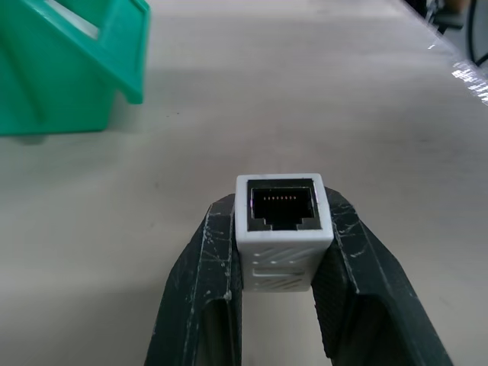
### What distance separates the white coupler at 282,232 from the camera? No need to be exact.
7 centimeters.

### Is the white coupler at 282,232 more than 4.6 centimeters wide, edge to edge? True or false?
False.

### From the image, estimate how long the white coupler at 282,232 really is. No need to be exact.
3 centimeters.

